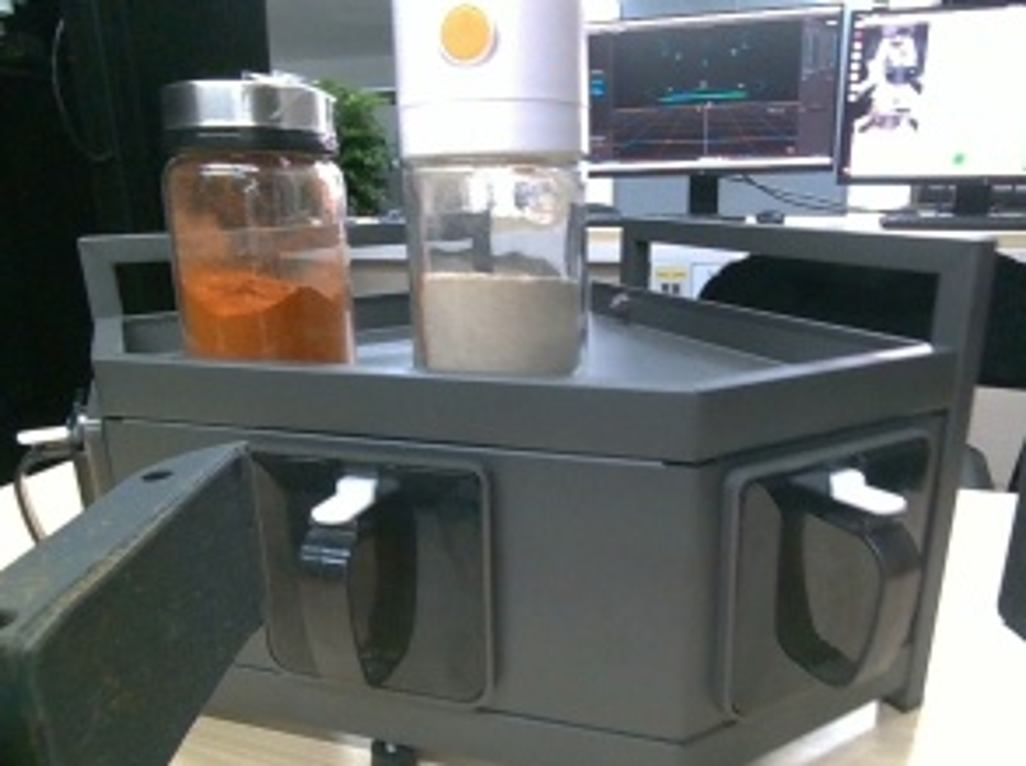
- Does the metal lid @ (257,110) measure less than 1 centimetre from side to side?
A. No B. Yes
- A.
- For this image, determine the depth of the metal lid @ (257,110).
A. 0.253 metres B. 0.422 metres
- A.
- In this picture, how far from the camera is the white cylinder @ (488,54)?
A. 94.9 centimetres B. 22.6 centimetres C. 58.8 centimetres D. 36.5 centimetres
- B.
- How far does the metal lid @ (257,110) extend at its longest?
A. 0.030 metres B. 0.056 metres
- B.
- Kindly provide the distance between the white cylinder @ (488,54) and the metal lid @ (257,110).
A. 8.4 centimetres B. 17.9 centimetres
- A.
